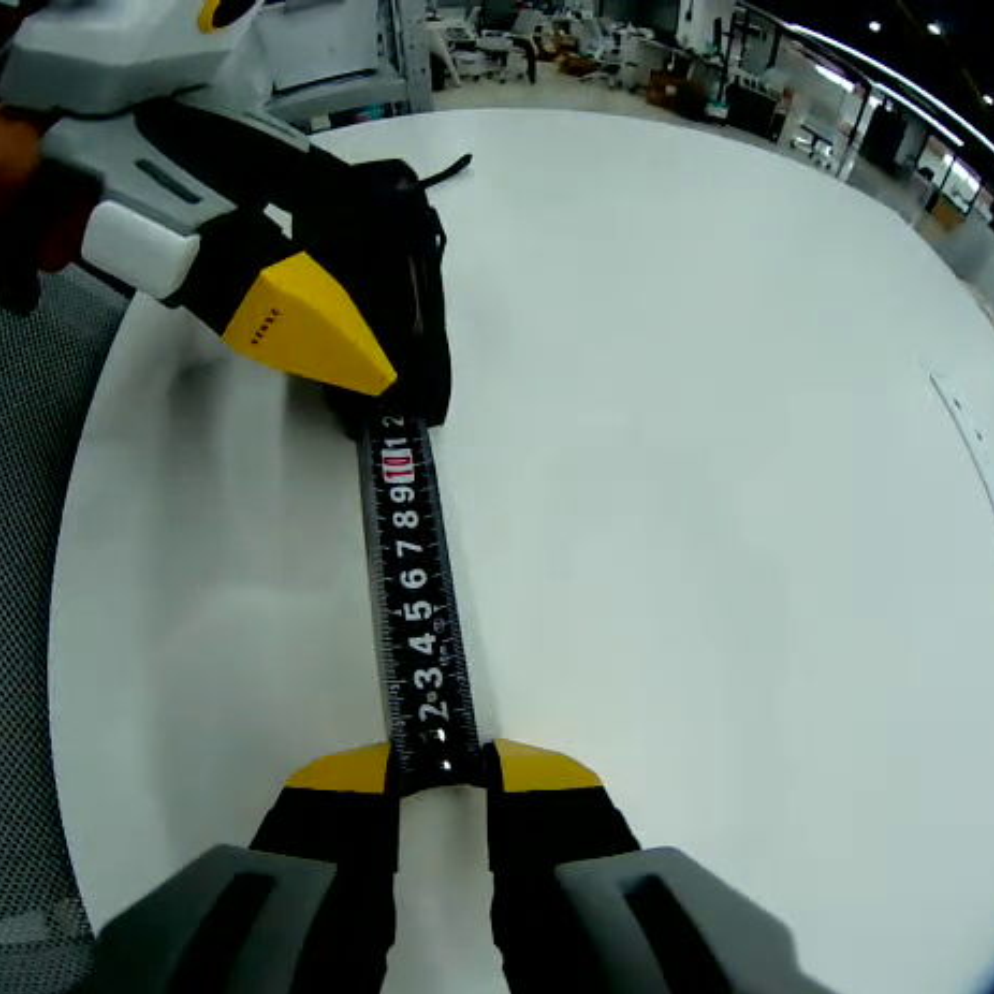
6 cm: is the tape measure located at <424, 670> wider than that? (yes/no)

No.

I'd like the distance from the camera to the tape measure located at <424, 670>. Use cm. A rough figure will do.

Around 12 cm.

